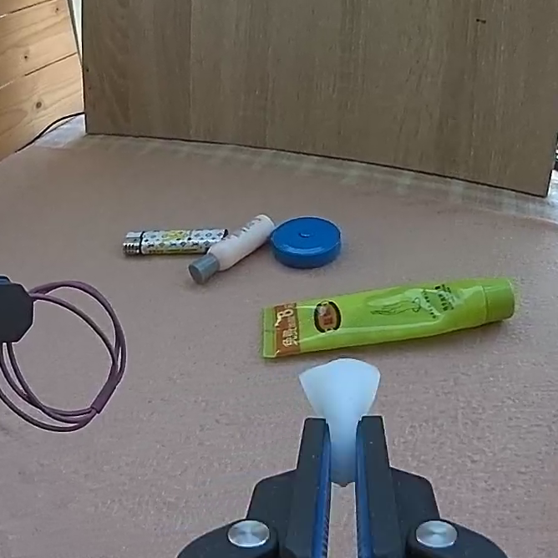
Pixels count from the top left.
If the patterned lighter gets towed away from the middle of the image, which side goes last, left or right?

right

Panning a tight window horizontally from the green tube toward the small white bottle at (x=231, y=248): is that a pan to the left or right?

left

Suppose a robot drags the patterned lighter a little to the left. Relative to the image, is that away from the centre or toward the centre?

away from the centre

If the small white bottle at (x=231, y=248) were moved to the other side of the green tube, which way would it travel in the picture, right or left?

right

